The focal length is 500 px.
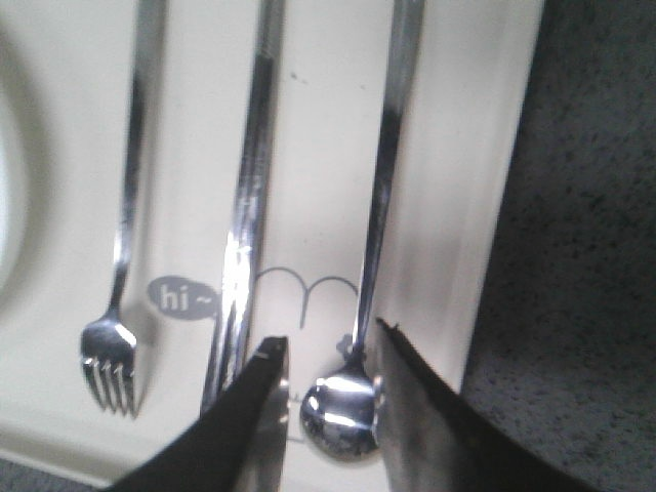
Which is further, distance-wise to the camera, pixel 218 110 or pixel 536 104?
pixel 218 110

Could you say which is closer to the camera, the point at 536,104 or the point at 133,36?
the point at 536,104

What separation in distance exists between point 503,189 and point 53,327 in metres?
0.194

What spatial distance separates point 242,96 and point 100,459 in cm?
16.9

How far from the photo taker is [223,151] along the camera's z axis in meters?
0.196

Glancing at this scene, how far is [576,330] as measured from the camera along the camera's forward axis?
0.594ft

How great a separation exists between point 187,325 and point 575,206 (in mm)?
155

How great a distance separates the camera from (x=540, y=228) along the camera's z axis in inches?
7.02

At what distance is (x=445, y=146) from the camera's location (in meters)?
0.180

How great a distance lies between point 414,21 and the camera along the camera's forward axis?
175 mm

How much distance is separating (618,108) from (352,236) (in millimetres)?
99

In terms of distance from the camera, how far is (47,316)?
0.221 metres

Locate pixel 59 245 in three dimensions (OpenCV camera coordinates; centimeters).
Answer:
(-11.2, 0.5, 21.4)

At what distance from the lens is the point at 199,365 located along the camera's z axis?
0.691 feet

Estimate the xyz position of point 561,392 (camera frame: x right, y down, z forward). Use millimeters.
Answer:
(86, 57, 185)

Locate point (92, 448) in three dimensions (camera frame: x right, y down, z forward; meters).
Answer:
(-0.102, 0.095, 0.225)

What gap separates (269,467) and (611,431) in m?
0.152

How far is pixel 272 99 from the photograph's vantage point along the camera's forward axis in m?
0.190

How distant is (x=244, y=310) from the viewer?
0.667 feet

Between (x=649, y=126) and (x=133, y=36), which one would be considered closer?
(x=649, y=126)
